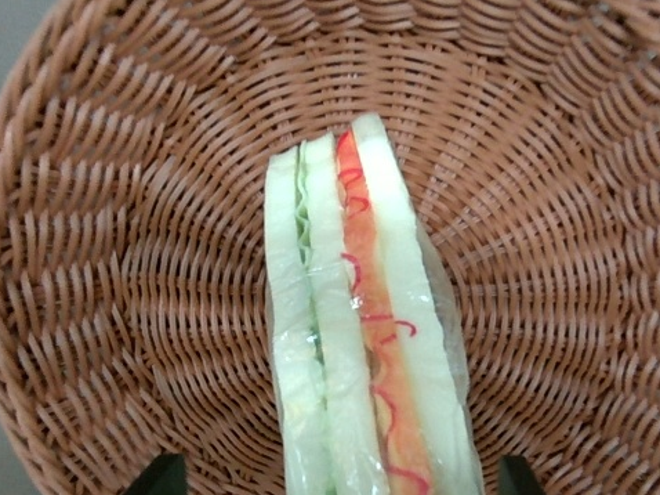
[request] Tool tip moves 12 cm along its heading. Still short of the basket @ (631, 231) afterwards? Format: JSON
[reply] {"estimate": false}
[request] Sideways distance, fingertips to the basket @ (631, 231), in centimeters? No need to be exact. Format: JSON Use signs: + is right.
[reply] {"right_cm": 11}
